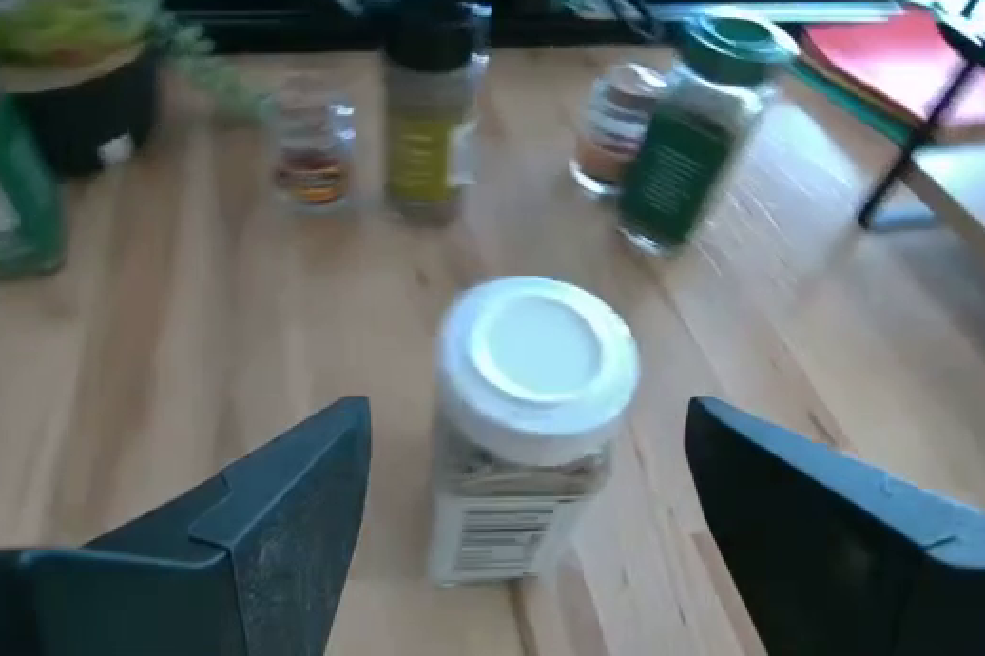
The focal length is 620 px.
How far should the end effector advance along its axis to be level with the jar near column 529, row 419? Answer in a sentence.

The gripper's remaining advance to be level with the jar near column 529, row 419 is 1.6 cm.

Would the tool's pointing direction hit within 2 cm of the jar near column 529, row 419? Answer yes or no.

Yes

